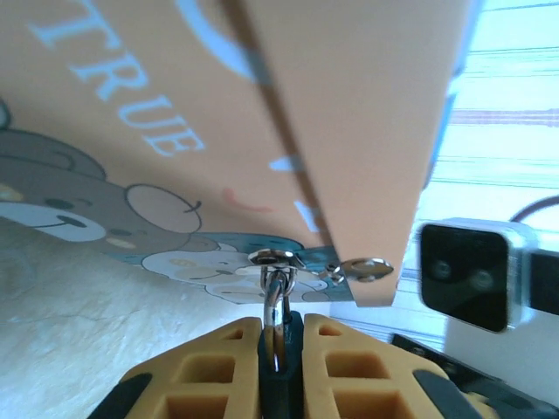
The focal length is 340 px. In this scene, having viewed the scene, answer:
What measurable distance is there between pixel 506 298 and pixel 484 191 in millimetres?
560

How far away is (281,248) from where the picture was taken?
7.7 centimetres

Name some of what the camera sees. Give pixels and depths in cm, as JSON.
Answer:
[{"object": "padlock", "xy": [281, 381], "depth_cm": 6.5}, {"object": "hasp", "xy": [272, 257], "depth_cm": 8.0}]

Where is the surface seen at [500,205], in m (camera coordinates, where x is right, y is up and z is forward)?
(0.399, 0.003, 0.598)

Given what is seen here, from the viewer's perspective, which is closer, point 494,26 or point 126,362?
point 126,362

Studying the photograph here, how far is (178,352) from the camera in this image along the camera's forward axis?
0.237 ft

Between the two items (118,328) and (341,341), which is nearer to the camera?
(341,341)

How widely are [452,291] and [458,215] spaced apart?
0.537m

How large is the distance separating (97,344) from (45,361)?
19 mm

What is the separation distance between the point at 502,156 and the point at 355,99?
0.691m

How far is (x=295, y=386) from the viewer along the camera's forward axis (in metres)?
0.067

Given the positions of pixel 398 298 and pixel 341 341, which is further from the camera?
pixel 398 298

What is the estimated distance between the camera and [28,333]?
0.305ft

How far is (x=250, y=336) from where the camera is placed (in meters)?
0.079

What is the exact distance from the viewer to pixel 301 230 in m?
0.066

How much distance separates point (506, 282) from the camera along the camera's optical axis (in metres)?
0.129

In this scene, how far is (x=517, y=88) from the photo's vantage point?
0.593 metres

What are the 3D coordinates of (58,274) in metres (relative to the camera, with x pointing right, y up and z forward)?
(-0.065, -0.020, 0.100)
